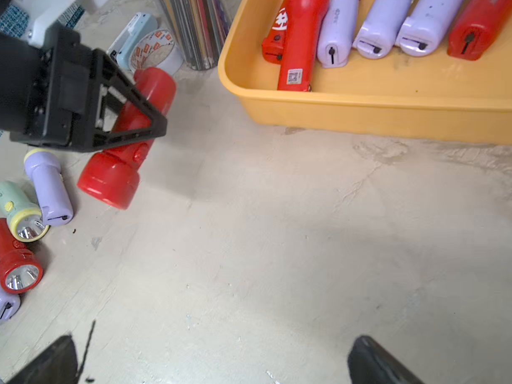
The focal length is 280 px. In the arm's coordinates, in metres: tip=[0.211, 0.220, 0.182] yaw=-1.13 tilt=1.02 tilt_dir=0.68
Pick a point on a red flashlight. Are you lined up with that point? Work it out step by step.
Red flashlight: at (116, 165)
Spot straight below the gripper: (290, 363)
Gap right in the image ≈ -0.108 m
Gap up in the image ≈ 0.132 m
Image right, in the arm's axes = (cos(yaw), sin(yaw)) = (cos(-1.13), sin(-1.13)) = (0.427, -0.904)
Image up, in the arm's axes = (-sin(yaw), cos(yaw)) = (0.904, 0.427)
Move = gap right × image right + gap up × image up = -0.108 × (0.427, -0.904) + 0.132 × (0.904, 0.427) = (0.073, 0.154) m
New position = tip + move = (0.211, 0.220) + (0.073, 0.154) = (0.284, 0.374) m
Length of the move = √(0.073² + 0.154²) = 0.170 m
Lined up (within 0.02 m)? 0.170 ≥ 0.02, so no
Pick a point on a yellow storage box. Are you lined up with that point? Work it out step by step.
Yellow storage box: at (427, 115)
Spot straight below the gripper: (290, 363)
Gap right in the image ≈ 0.135 m
Gap up in the image ≈ 0.163 m
Image right, in the arm's axes = (cos(yaw), sin(yaw)) = (cos(-1.13), sin(-1.13)) = (0.427, -0.904)
Image up, in the arm's axes = (-sin(yaw), cos(yaw)) = (0.904, 0.427)
Move = gap right × image right + gap up × image up = 0.135 × (0.427, -0.904) + 0.163 × (0.904, 0.427) = (0.205, -0.052) m
New position = tip + move = (0.211, 0.220) + (0.205, -0.052) = (0.416, 0.168) m
Length of the move = √(0.205² + (-0.052)²) = 0.211 m
Lined up (within 0.02 m)? 0.211 ≥ 0.02, so no
